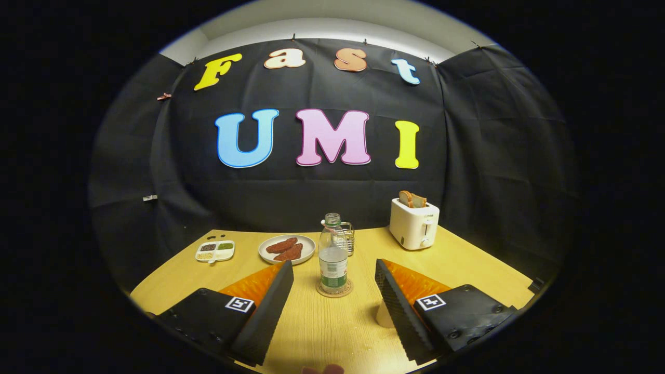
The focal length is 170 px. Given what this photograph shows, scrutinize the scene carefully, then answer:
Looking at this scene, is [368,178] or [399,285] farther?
[368,178]

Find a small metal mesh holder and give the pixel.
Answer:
[350, 240]

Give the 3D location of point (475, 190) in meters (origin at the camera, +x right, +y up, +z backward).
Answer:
(0.814, 0.024, -0.760)

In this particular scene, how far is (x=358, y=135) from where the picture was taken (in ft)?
2.419

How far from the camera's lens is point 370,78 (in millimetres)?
714

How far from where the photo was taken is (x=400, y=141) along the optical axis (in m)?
0.808

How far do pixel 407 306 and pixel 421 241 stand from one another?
51.0cm

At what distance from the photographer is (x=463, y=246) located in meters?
0.479

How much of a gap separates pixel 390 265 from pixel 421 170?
35.18 inches

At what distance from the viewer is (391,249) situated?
0.535m

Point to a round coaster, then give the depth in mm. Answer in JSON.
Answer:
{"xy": [320, 290], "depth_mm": 333}

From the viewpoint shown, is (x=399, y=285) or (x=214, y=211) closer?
(x=399, y=285)

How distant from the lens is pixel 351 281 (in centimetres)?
36.9

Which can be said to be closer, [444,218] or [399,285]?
[399,285]

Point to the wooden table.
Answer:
(322, 333)

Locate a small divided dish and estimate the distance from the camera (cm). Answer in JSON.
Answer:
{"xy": [214, 251], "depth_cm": 46.8}

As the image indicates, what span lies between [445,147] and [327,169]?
0.791 meters

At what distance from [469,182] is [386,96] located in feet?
2.463

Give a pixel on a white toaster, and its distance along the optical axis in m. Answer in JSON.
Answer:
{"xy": [414, 223], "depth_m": 0.496}

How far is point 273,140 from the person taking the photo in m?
0.654

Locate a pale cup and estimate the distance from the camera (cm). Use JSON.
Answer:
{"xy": [383, 316], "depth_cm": 21.9}

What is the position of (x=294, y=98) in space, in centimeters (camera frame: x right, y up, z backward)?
(-19.4, 49.9, -64.3)

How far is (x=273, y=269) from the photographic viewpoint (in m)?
0.120
